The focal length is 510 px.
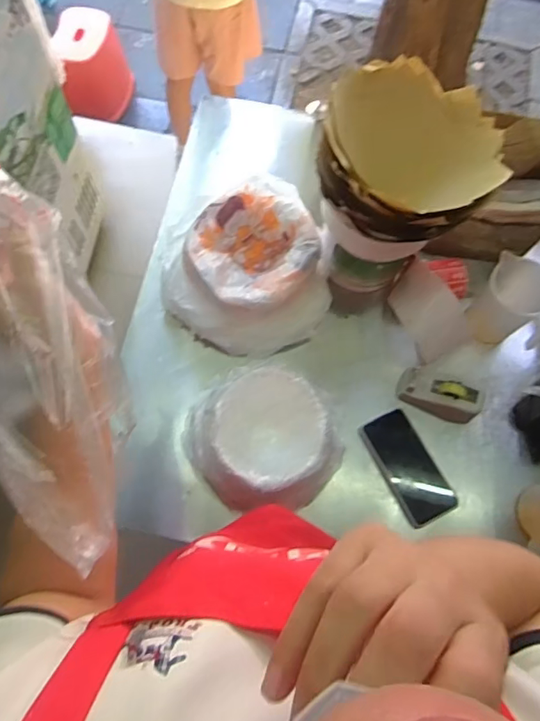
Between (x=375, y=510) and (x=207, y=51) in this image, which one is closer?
(x=375, y=510)

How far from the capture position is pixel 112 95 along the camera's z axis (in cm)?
232.9

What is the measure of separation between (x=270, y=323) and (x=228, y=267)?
108mm

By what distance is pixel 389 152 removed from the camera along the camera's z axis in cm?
70.3

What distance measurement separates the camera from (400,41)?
1954 millimetres

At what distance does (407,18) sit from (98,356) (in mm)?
2074

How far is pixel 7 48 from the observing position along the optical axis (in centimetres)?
108.0

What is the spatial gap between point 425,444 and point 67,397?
1.993ft

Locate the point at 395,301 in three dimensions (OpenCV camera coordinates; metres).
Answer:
(0.203, -0.095, 0.828)

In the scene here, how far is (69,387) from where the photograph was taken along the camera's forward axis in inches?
12.74

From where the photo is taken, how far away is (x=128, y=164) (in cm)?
200.9

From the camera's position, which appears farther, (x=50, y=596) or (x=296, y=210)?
(x=296, y=210)

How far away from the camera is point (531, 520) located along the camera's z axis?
2.415 feet

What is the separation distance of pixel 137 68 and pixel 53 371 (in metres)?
2.608

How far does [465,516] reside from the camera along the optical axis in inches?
30.05

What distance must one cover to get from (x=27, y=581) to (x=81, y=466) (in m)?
0.132

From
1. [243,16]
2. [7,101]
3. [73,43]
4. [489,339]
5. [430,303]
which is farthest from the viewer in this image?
[73,43]

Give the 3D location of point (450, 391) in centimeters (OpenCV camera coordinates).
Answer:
(27.6, 4.8, 78.0)

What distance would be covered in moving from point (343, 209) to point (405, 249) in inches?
5.46

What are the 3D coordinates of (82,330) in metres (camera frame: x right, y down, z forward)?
(-0.136, -0.022, 0.369)

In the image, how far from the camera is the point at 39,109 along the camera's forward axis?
1.264 m

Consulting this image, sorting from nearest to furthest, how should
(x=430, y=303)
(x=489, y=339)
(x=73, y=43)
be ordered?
1. (x=430, y=303)
2. (x=489, y=339)
3. (x=73, y=43)

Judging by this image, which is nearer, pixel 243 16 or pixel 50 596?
pixel 50 596
